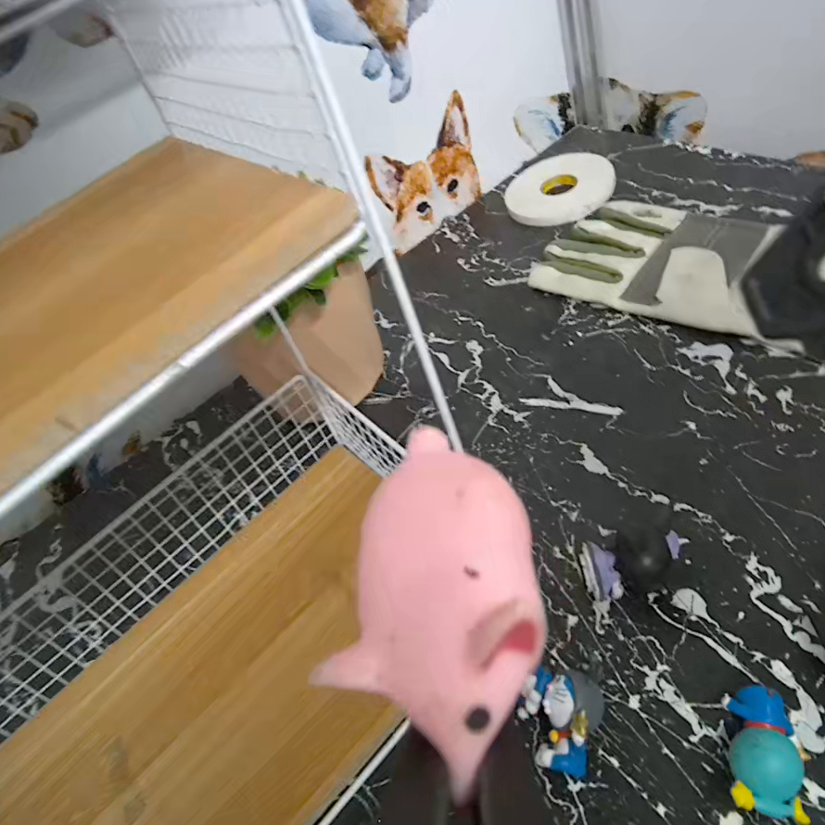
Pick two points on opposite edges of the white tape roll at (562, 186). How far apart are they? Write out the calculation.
Actual span ≈ 11.9 cm
Edge pixels: (507, 206), (614, 173)
Span in the image = √((614 - 507)² + (206 - 173)²) = 112 px
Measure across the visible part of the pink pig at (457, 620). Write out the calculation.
Actual span ≈ 3.1 cm
Edge pixels: (358, 570), (538, 661)
Span in the image = √((538 - 358)² + (661 - 570)²) = 202 px
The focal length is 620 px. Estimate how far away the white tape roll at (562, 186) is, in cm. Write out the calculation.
Distance = focal length × actual span / span in the image = 620 × 11.9 / 112 = 65.9 cm
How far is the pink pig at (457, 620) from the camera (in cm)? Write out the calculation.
Distance = focal length × actual span / span in the image = 620 × 3.1 / 202 = 9.5 cm
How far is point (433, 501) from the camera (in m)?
0.104
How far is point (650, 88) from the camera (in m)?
0.749
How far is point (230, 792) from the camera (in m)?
0.330
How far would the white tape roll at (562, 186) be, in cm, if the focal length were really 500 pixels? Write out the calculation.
Distance = focal length × actual span / span in the image = 500 × 11.9 / 112 = 53.1 cm
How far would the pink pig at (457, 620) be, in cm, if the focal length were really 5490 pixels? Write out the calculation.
Distance = focal length × actual span / span in the image = 5490 × 3.1 / 202 = 84.3 cm
